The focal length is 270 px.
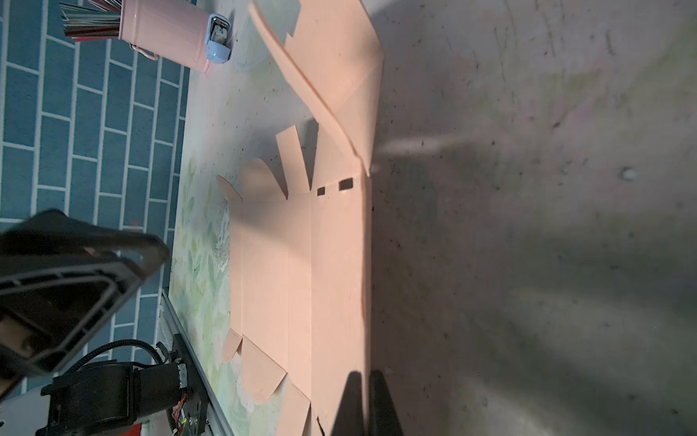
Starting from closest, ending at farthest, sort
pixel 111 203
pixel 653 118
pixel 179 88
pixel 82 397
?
pixel 653 118
pixel 82 397
pixel 111 203
pixel 179 88

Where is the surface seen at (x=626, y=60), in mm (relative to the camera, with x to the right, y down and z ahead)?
(95, -51, 89)

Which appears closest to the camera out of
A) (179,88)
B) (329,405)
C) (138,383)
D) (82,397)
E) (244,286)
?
(329,405)

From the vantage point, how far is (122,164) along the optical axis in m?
0.614

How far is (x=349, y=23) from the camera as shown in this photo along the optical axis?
10.7cm

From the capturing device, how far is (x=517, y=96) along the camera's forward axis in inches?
4.48

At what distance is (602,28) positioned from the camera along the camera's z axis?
0.311 feet

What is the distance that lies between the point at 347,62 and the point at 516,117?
0.076 metres

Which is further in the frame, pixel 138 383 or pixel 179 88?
pixel 179 88

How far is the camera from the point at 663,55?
83 mm

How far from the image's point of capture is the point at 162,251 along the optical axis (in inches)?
6.45

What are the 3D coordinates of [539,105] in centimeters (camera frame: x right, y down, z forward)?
(7.8, -4.3, 10.7)

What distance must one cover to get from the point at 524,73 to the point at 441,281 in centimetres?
9.3

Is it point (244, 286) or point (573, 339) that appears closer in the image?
point (573, 339)

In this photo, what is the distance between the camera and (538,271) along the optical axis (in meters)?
0.101

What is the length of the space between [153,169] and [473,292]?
2.446ft

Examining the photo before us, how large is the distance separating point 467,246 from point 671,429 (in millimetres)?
81

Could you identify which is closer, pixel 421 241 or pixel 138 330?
pixel 421 241

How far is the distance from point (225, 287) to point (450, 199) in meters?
0.326

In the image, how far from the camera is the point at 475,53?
13.0cm

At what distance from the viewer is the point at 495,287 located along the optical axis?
112 mm

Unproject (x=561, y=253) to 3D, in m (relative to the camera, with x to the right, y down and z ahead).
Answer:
(0.081, 0.012, 0.096)

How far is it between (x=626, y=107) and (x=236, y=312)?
13.33 inches
